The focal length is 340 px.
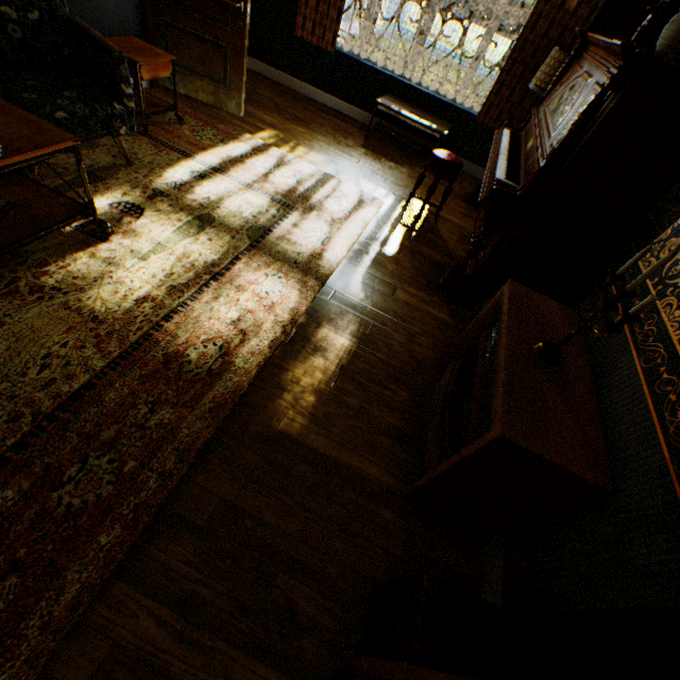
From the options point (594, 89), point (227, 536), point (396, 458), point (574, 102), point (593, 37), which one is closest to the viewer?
point (227, 536)

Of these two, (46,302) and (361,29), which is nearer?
(46,302)

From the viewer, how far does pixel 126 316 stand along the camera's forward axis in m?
2.21

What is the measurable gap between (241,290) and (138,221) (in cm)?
108

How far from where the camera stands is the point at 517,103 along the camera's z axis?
4973 mm

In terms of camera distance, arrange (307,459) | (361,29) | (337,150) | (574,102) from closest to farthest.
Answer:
(307,459), (574,102), (337,150), (361,29)

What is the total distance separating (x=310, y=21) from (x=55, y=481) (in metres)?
6.69

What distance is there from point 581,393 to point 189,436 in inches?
80.4

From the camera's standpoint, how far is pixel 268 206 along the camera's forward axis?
348 cm

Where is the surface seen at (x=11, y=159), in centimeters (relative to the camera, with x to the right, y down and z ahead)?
(-174, -95, 179)

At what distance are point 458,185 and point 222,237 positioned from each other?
4.10 m

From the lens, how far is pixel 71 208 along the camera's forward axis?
236 cm

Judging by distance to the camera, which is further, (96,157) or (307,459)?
(96,157)

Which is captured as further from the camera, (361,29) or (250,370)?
(361,29)

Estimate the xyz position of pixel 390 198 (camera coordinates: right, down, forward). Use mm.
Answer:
(660, -1855, 4445)

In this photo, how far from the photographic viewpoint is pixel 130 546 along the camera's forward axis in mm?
1516

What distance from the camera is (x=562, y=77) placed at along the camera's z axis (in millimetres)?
3877

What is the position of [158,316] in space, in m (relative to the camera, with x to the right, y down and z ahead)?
(-1.22, -0.16, 2.29)

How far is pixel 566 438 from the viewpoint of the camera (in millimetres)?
1462

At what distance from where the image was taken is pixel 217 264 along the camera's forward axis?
275 centimetres

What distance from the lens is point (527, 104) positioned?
4926 mm

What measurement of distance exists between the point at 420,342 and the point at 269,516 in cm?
179

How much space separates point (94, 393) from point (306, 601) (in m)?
1.53
